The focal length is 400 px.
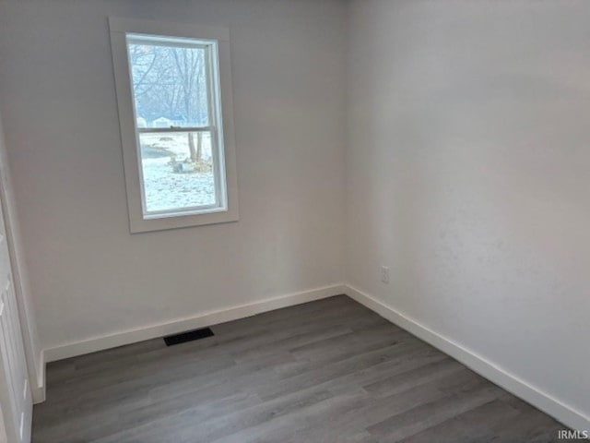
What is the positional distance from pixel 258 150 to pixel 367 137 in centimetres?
86

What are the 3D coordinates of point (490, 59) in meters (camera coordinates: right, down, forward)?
(1.04, -0.86, 2.13)

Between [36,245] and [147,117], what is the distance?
109 cm

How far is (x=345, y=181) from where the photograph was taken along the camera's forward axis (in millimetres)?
3486

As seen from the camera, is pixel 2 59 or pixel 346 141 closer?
pixel 2 59

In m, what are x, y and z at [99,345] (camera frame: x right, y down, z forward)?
(-1.35, 0.86, 2.78)

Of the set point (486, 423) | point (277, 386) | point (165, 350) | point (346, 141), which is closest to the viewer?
point (486, 423)

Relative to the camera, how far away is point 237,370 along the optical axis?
2.51 metres

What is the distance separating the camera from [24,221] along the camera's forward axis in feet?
8.12

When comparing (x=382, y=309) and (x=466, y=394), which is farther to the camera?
(x=382, y=309)

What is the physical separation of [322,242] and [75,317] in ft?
6.39

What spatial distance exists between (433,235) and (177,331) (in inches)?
77.6

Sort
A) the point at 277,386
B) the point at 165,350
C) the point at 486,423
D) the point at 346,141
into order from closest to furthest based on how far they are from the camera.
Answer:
1. the point at 486,423
2. the point at 277,386
3. the point at 165,350
4. the point at 346,141

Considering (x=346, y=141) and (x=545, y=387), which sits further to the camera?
(x=346, y=141)

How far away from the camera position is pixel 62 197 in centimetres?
255

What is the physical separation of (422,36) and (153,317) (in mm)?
2652

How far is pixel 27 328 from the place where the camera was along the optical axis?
7.16ft

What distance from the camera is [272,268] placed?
332cm

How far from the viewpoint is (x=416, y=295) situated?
2877mm

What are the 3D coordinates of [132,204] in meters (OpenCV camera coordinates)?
(-1.10, -0.12, 2.72)

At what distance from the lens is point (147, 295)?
2.90 meters

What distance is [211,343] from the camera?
2.85 metres

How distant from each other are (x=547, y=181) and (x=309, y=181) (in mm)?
1788
